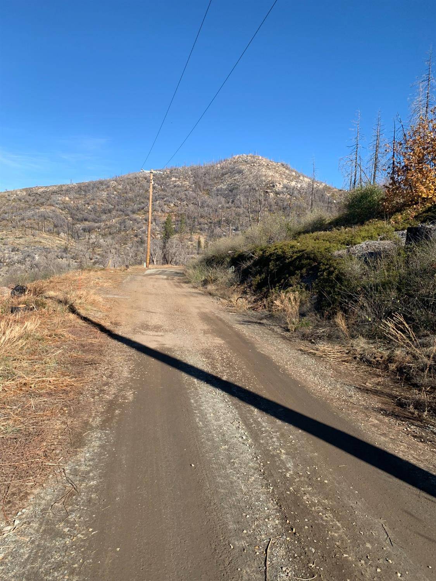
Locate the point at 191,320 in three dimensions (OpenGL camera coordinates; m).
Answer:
(-0.72, -0.82, -9.38)

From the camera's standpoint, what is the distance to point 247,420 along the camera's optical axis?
394 cm

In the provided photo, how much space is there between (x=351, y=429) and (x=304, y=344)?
369 cm

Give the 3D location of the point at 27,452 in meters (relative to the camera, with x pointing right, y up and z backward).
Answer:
(-1.68, -1.43, -3.05)

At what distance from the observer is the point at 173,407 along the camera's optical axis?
415cm

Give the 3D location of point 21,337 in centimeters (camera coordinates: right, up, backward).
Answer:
(-304, -73, -537)

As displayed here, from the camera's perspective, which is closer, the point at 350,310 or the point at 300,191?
the point at 350,310

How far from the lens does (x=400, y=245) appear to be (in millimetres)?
8734

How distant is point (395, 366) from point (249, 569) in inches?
179

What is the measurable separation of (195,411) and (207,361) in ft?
6.27

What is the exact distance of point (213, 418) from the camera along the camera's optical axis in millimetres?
3941

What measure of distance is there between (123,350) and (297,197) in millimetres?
70279

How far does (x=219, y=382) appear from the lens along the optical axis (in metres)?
5.02

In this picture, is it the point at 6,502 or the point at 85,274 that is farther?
the point at 85,274

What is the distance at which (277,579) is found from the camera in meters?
2.03

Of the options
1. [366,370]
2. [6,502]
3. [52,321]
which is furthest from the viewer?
[52,321]

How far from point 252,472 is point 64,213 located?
72791mm

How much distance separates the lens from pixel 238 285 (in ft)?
53.3

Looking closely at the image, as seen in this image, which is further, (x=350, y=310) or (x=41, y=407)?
(x=350, y=310)

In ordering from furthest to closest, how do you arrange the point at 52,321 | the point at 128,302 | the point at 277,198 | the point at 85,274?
the point at 277,198
the point at 85,274
the point at 128,302
the point at 52,321

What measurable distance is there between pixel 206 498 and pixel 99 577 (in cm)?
90

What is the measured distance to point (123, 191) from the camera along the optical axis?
79.9m

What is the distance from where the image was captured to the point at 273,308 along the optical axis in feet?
36.0
